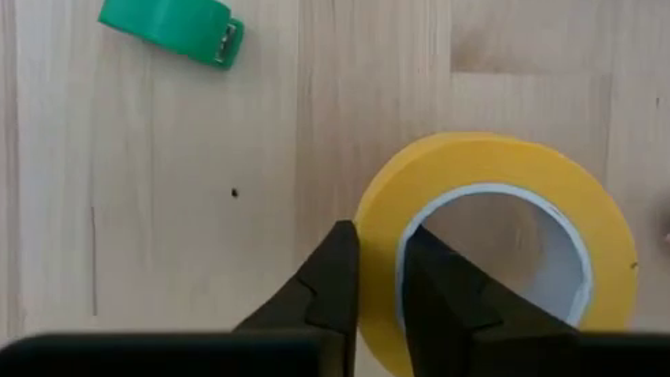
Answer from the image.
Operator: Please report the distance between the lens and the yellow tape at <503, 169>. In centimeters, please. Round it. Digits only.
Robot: 9
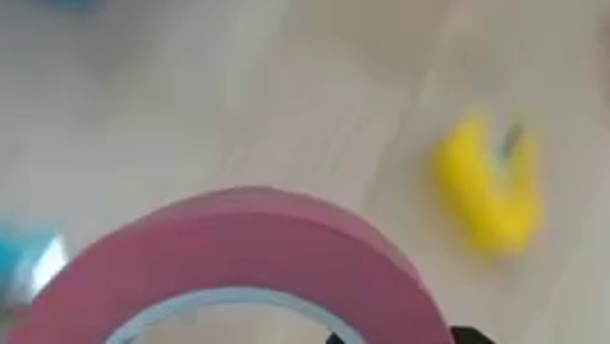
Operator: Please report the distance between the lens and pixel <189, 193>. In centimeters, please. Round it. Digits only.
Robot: 21
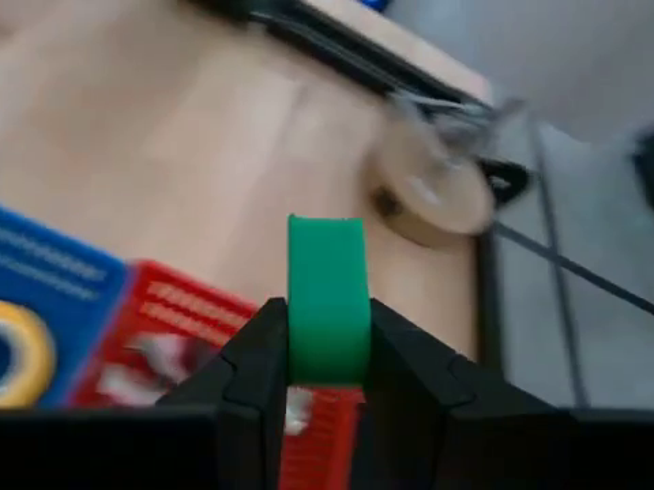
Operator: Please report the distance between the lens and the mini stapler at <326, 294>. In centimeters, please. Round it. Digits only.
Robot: 9
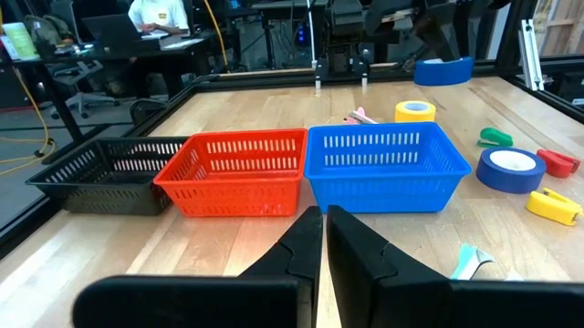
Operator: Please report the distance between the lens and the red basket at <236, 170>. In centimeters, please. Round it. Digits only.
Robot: 41
